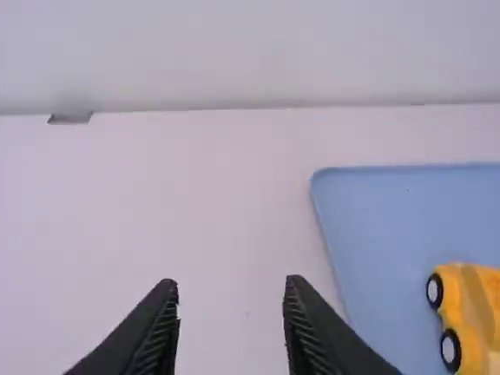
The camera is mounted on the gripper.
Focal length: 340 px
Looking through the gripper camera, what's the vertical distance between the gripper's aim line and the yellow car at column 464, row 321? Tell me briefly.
Jog 13.6 cm down.
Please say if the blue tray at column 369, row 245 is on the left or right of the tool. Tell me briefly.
Hmm, right.
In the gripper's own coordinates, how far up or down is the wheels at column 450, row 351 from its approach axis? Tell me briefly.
I'd say 15.8 cm down.
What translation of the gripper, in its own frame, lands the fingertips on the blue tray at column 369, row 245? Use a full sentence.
It's 13.9 cm right, 14.7 cm down and 20.9 cm forward in the gripper's frame.
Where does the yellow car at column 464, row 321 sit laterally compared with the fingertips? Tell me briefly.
17.1 cm right or so.
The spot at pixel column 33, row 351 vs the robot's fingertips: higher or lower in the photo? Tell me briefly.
The spot at pixel column 33, row 351 is lower in the photo.
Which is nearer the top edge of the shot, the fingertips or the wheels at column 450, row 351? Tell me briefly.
The fingertips are closer to the top edge than the wheels at column 450, row 351.
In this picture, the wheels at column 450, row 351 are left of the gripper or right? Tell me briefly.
That's right.
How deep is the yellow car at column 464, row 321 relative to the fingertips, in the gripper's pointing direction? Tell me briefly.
10.5 cm from the fingertips.
